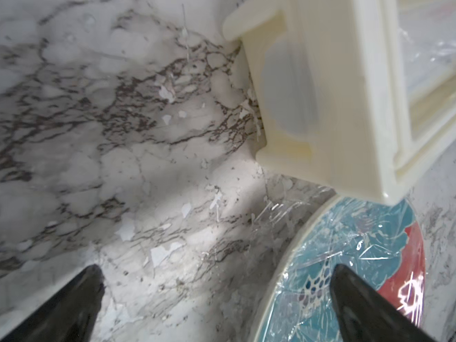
lateral correction for the plastic wrap at (x=364, y=235) ... right 4.9 inches
the plastic wrap at (x=364, y=235) distance along gripper axis ... 2.9 inches
